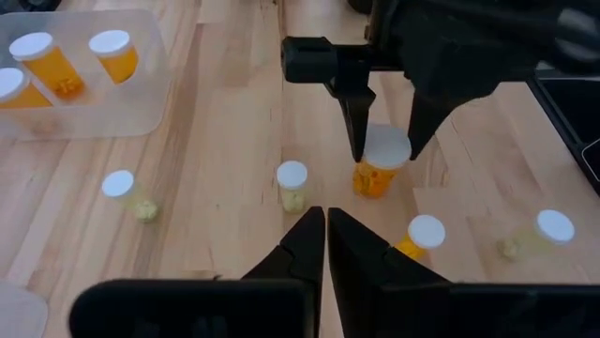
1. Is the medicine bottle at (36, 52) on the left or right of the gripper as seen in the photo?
left
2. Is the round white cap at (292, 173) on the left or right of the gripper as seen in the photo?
left
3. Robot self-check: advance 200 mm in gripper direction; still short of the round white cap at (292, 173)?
no
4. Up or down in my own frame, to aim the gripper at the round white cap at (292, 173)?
down
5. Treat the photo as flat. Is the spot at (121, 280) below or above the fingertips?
below
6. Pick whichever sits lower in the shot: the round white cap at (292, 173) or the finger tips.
the finger tips
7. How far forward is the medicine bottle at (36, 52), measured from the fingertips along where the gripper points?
26.6 cm
